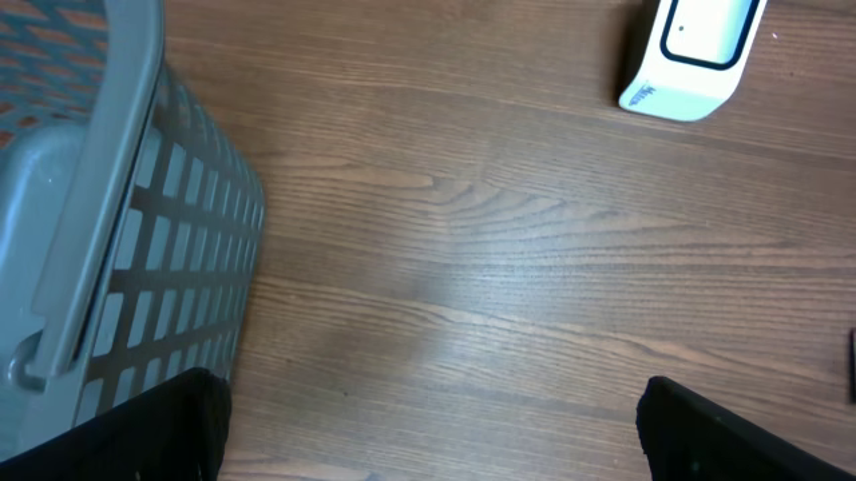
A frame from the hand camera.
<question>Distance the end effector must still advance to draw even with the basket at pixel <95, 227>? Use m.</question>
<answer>0.051 meters</answer>
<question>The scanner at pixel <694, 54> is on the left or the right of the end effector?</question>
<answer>right</answer>
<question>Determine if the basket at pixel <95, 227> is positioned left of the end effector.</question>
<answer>yes</answer>
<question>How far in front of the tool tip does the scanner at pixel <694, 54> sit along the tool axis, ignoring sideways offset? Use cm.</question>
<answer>34.3 centimeters</answer>
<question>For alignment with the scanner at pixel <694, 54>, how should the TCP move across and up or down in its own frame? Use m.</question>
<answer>right 0.232 meters / up 0.054 meters</answer>
